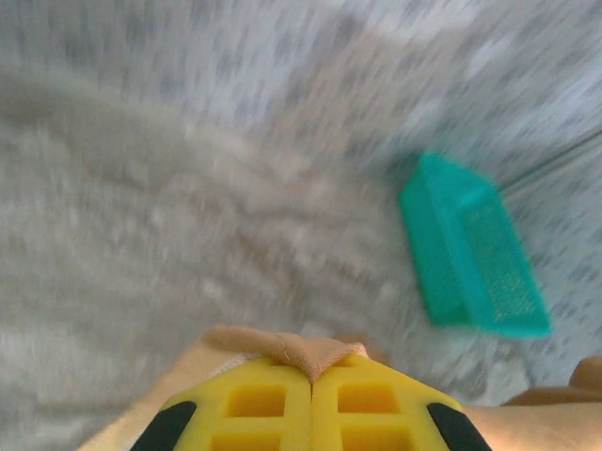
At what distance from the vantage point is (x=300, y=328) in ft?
1.64

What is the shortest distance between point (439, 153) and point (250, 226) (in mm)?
450

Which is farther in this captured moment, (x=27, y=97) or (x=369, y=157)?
(x=369, y=157)

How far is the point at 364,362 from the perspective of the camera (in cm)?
7.9

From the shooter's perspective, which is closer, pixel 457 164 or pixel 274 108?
pixel 274 108

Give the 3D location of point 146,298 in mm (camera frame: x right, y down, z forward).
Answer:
(-174, 79, 402)

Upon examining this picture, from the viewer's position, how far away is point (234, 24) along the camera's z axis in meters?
0.46

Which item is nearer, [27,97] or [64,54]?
[27,97]

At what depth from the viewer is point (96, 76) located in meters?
0.49

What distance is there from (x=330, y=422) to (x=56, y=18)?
0.54 m

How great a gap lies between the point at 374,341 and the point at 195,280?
0.949 feet

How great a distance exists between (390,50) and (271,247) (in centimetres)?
32.8

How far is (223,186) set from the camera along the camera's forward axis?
532 mm

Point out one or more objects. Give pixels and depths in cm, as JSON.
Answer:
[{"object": "basket", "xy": [470, 248], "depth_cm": 83.3}, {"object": "t-shirt", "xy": [301, 352], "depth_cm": 8.2}]

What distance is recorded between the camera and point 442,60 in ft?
1.80

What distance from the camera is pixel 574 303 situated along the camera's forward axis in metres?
0.75

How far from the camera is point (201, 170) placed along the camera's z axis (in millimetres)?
523

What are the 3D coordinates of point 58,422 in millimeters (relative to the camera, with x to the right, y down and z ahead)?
(-213, 170, 315)
